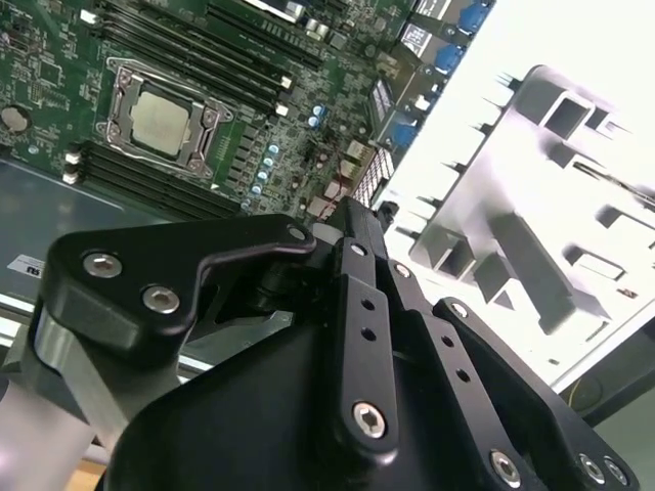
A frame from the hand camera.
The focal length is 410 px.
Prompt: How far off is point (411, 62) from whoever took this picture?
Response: approximately 21.7 centimetres

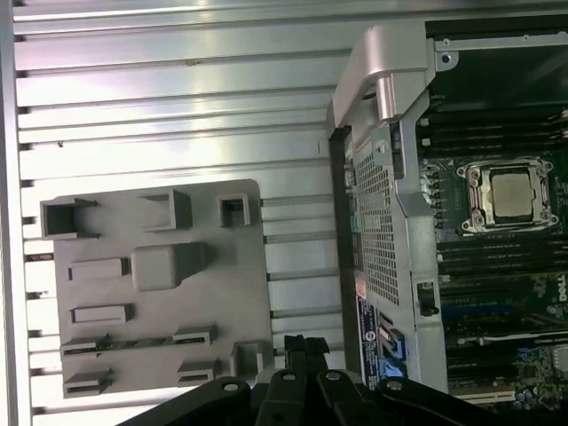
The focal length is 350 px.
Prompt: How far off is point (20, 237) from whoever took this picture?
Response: approximately 36.9 centimetres

